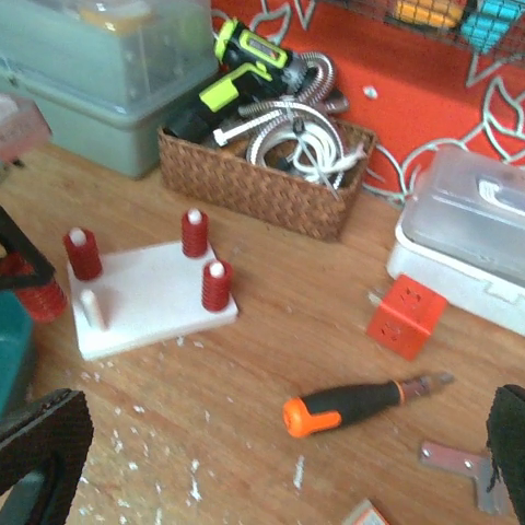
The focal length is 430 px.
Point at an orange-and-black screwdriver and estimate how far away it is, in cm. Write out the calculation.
Pixel: (330, 409)
Endpoints: (365, 383), (372, 414)
Span in pixels = sqrt((372 - 365)^2 + (414 - 383)^2) = 32 px
Actual span: about 2.8 cm
Depth = focal length * actual span / span in pixels = 430 * 2.8 / 32 = 37.6 cm
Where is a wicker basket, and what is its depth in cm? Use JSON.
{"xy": [217, 177], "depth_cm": 54.7}
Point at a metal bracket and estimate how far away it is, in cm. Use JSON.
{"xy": [477, 467], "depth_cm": 38.9}
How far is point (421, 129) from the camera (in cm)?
60.5
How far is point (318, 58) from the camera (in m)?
0.580
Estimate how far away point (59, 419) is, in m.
0.084
